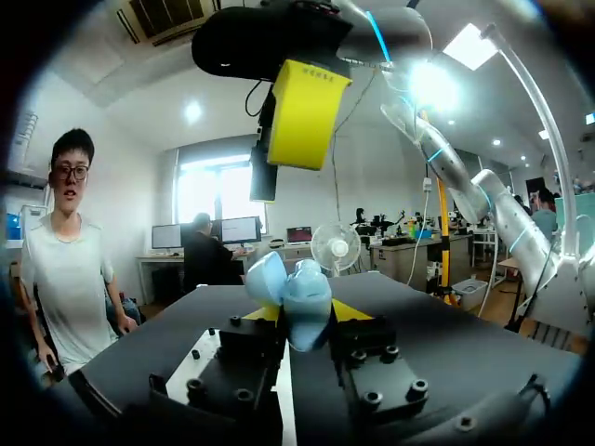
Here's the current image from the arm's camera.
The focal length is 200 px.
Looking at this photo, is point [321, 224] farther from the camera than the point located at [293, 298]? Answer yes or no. Yes
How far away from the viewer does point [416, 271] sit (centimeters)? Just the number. 154
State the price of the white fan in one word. Unknown
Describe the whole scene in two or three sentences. A gripper holds a pale blue object above a dark tabletop in a bright room with white walls. A person with glasses and a white T-shirt stands at the left, and another person sits near computer monitors by a window. White robotic arms are on the right, and a yellow and black device hangs overhead.
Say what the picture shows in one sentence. It shows a wide-angle view of a lab-like room from a gripper holding a light blue object, with people, desks and robotic arms around it.
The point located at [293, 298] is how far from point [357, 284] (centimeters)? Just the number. 54
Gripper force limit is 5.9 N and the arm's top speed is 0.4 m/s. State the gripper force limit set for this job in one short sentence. The gripper force limit is 5.9 N.
